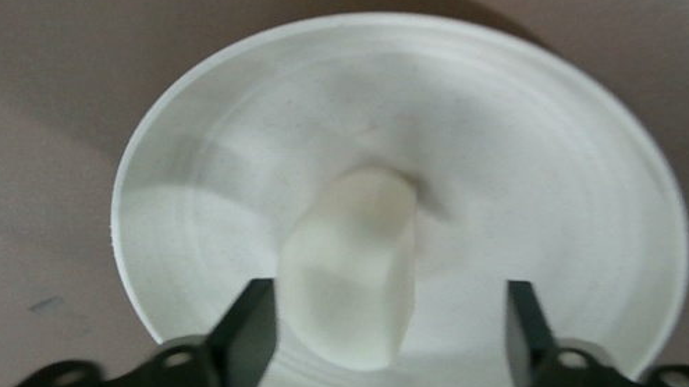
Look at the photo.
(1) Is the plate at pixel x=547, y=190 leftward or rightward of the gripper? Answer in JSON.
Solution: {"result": "right"}
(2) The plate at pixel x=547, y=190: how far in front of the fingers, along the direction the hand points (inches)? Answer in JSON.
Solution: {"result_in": 1.1}
